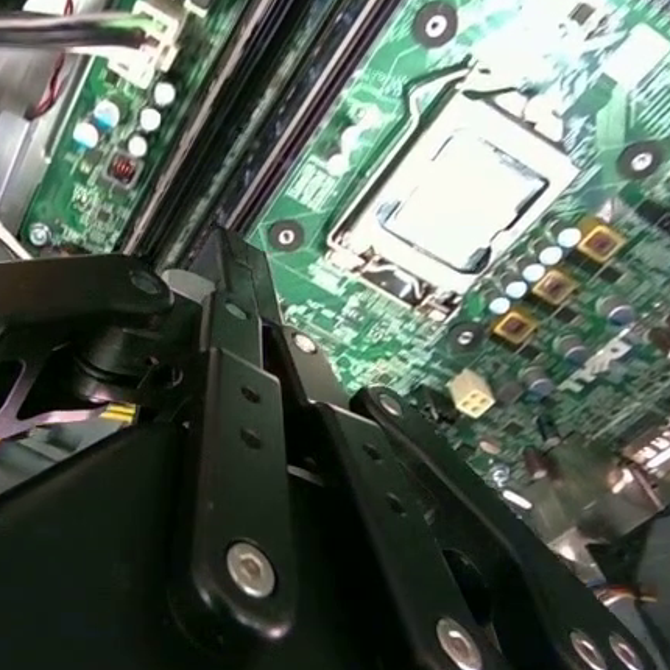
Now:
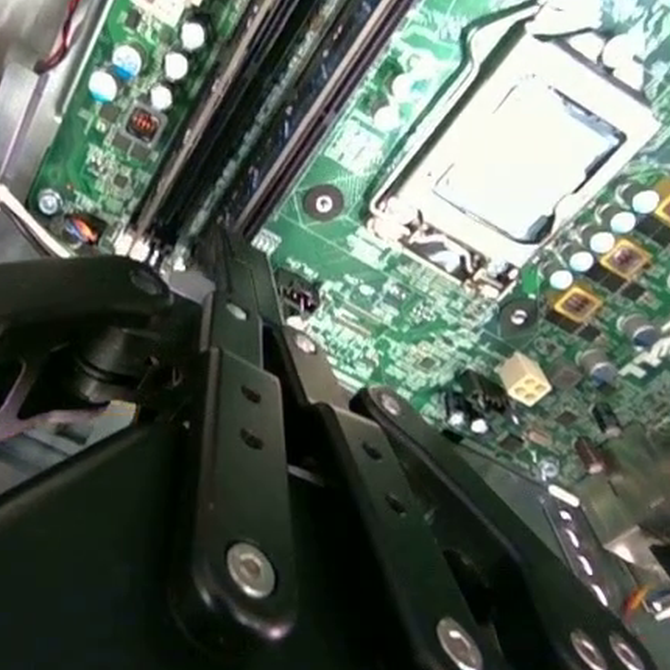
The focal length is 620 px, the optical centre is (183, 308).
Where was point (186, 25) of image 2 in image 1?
[158, 86]
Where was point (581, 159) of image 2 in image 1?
[511, 201]
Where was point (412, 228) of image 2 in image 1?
[365, 258]
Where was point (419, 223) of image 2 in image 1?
[372, 254]
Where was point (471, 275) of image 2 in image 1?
[420, 300]
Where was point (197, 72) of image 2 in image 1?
[170, 122]
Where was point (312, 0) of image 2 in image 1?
[270, 62]
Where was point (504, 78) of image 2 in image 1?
[440, 130]
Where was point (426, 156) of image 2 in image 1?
[375, 196]
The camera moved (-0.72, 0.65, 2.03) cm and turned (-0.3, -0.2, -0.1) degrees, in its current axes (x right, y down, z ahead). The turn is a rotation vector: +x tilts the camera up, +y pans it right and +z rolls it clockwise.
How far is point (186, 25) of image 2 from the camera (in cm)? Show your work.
Match in image 1: (158, 86)
Lens distortion: small
Without the rotation = (158, 86) rotated by (0.3, 0.2, 0.1) degrees = (161, 82)
Disparity in y = 82 - 25 = 57 px
Pixels from centre = 82 - 308 = -226 px
Depth = (focal length * move down - pixels from centre * move ahead) / disparity = (620 * 0.65 - (-226) * 2.03) / 57 = (403 - (-458.78)) / 57 = 861.78 / 57 = 15.1 cm
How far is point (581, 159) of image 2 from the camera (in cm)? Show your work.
Match in image 1: (511, 201)
Lens distortion: small
Without the rotation = (511, 201) rotated by (0.3, 0.2, 0.1) degrees = (514, 198)
Disparity in x = 514 - 581 = -67 px
Pixels from centre = 514 - 183 = 331 px
Depth = (focal length * move right - pixels from centre * move ahead) / disparity = (620 * (-0.72) - 331 * 2.03) / (-67) = (-446.4 - 671.93) / (-67) = -1118.33 / (-67) = 16.7 cm
